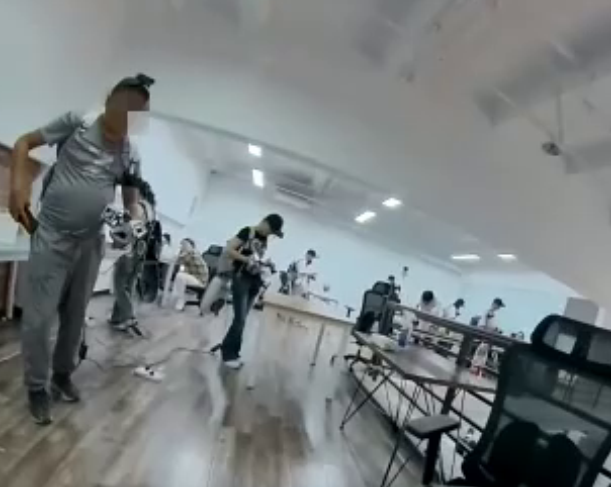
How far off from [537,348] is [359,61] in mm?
3389

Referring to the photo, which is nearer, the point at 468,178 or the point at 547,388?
the point at 547,388

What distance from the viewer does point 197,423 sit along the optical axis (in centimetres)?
170.4

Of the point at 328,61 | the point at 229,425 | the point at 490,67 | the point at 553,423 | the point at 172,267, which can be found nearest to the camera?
the point at 553,423

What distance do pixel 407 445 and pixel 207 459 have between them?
1346 mm

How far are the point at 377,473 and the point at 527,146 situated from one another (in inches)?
165.00

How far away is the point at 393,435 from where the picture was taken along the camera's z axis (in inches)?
76.03

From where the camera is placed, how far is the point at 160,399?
75.90 inches

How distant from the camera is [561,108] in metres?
2.637

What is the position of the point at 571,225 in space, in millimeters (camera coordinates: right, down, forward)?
(3781, -542, 3467)

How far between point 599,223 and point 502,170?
2120 millimetres

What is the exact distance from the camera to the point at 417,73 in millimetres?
3171

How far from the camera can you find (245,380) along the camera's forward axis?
2.602 meters

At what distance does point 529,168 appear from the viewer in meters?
3.441

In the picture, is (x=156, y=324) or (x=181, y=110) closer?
(x=181, y=110)

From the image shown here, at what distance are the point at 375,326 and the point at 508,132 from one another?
305.2cm

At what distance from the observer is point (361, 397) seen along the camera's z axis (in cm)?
269.8

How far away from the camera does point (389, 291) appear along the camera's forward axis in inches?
143.64

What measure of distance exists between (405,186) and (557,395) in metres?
2.851

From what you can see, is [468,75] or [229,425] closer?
[229,425]

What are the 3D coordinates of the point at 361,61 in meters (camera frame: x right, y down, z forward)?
(0.468, -1.984, 3.270)

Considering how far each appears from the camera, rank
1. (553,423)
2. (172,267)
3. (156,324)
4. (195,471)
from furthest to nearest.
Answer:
(172,267)
(156,324)
(195,471)
(553,423)

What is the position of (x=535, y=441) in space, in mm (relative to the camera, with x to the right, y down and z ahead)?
(722, 630, 650)
